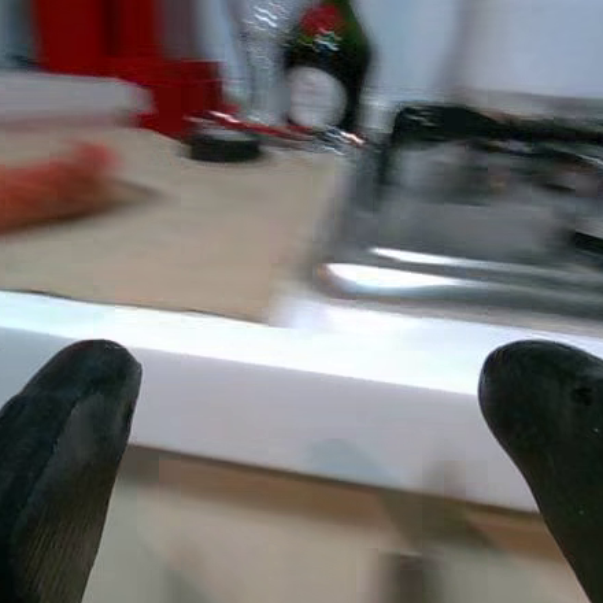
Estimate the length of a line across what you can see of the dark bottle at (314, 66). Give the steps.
Real size ≈ 8.6 cm
Edges: (282, 66), (369, 66)
Size in pixels = 369 - 282 = 87 px
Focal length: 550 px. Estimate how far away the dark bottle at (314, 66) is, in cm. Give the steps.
Depth = focal length × real size / size in pixels = 550 × 8.6 / 87 = 54.4 cm
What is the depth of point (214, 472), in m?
0.19
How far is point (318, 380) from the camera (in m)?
0.16
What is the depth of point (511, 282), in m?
0.19
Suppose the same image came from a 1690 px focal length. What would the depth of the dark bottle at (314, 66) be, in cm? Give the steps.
Depth = focal length × real size / size in pixels = 1690 × 8.6 / 87 = 167.1 cm
